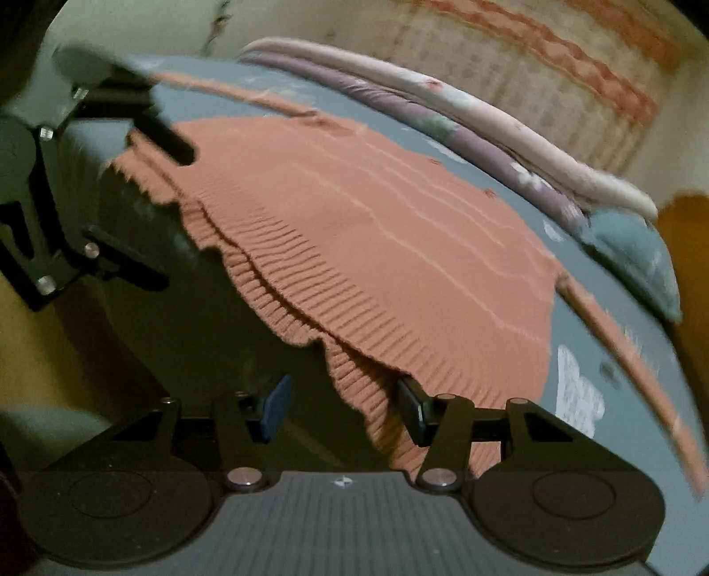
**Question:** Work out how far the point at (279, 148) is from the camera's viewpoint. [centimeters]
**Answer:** 34.5 cm

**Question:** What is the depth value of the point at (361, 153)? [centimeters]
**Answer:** 45.7 cm

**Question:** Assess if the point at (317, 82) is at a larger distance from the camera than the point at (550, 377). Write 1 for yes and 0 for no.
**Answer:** 1

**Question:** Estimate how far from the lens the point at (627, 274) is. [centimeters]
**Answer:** 68.6 cm

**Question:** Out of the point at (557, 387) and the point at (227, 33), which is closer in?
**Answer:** The point at (557, 387)

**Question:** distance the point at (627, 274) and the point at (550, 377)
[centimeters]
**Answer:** 80.6 cm

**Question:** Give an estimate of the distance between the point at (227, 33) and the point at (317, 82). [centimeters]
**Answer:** 105.6 cm

